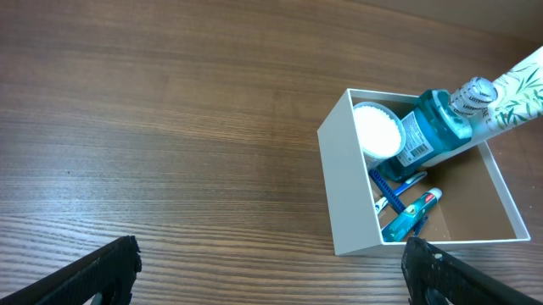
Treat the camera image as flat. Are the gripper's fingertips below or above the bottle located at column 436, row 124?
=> below
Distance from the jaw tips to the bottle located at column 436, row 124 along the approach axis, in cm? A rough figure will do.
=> 23 cm
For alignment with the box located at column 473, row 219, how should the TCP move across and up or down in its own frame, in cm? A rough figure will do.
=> right: 27 cm, then down: 16 cm
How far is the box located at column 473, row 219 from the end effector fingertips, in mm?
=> 378 mm
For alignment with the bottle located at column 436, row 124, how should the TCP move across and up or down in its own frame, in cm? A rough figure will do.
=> right: 19 cm, then down: 4 cm
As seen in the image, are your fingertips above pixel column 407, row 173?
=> no
